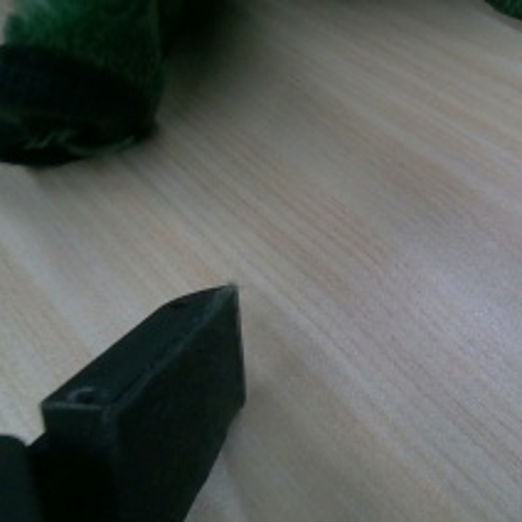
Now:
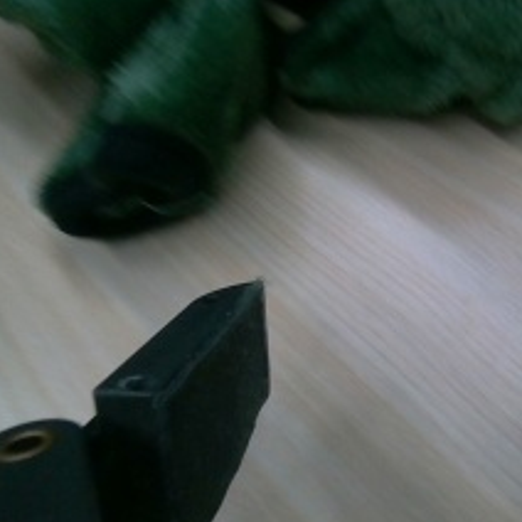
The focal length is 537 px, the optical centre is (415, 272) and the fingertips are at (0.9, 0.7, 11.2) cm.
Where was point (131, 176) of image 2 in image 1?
[39, 111]
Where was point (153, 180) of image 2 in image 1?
[68, 116]
